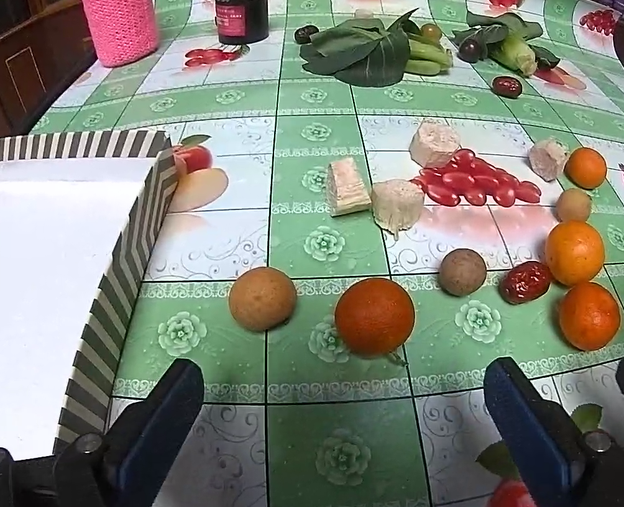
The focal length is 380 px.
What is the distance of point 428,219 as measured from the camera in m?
0.20

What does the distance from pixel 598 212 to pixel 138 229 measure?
27.8 cm

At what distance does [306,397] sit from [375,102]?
225 mm

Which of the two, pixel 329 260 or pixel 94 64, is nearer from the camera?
pixel 329 260

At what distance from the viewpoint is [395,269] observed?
181 mm

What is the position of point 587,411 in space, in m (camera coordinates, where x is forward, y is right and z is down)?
(0.129, 0.122, 0.072)

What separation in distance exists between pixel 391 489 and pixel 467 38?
1.343 ft

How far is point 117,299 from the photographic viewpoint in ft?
0.48

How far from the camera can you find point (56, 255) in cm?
18.1

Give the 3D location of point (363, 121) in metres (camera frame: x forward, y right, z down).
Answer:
(0.261, 0.036, -0.095)

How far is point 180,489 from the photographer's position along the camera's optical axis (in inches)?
4.64

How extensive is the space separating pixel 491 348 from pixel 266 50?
1.122 feet

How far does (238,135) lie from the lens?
252mm

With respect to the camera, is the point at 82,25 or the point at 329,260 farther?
the point at 82,25

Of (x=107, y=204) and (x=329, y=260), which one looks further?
(x=107, y=204)

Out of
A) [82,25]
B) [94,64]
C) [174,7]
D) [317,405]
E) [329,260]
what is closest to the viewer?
[317,405]

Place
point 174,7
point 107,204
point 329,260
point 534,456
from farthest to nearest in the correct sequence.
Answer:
point 174,7
point 107,204
point 329,260
point 534,456

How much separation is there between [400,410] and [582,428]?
8.5cm

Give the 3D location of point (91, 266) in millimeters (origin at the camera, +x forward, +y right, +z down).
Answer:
(178, -116, 7)

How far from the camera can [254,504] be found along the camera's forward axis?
11.6 centimetres

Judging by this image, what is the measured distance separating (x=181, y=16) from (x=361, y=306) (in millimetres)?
499

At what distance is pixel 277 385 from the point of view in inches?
5.77

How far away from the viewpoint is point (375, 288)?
0.466ft
